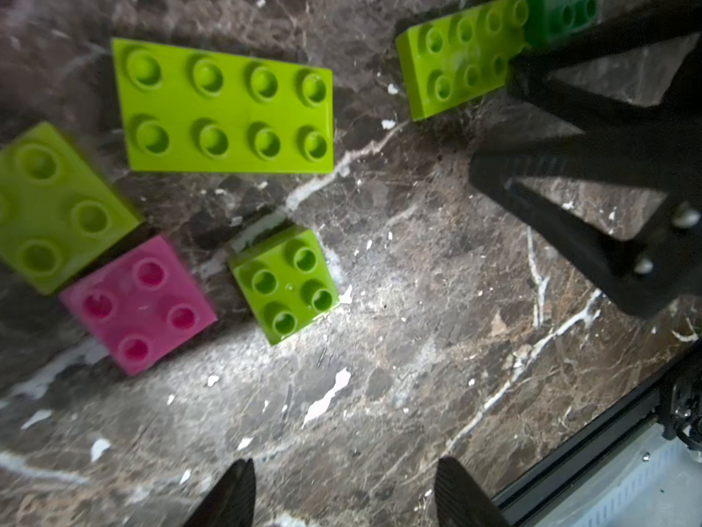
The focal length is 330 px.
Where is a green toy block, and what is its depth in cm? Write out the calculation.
Location: (215, 111)
Endpoints: (120, 104), (331, 107)
Span in pixels = sqrt((331 - 120)^2 + (107 - 104)^2) = 211 px
Physical span: about 6.3 cm
Distance = focal length * physical span / span in pixels = 330 * 6.3 / 211 = 9.9 cm
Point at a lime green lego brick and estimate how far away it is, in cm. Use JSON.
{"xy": [457, 52], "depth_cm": 13.8}
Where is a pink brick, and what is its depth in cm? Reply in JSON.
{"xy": [140, 303], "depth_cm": 10.2}
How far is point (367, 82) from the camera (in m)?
0.137
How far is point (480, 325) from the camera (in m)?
0.196
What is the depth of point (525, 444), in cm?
24.3
